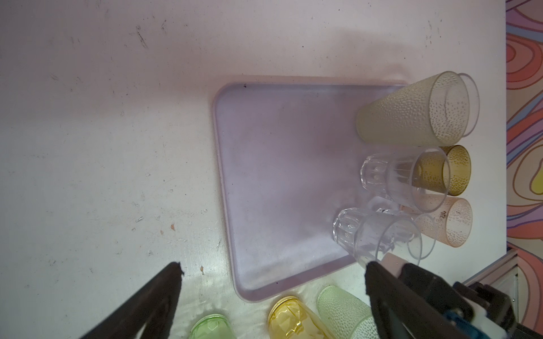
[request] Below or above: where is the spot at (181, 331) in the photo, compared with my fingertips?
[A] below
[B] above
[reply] A
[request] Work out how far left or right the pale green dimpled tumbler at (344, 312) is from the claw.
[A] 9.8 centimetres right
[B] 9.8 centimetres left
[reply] A
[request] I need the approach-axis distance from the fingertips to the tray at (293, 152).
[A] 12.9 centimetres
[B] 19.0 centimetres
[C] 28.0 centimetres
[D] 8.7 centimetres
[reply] B
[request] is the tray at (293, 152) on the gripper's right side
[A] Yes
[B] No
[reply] A
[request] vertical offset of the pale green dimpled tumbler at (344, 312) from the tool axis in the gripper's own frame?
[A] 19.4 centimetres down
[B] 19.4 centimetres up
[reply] A
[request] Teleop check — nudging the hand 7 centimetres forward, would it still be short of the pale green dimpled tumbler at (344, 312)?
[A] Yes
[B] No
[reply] A
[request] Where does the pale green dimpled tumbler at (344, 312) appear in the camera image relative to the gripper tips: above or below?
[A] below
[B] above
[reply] A
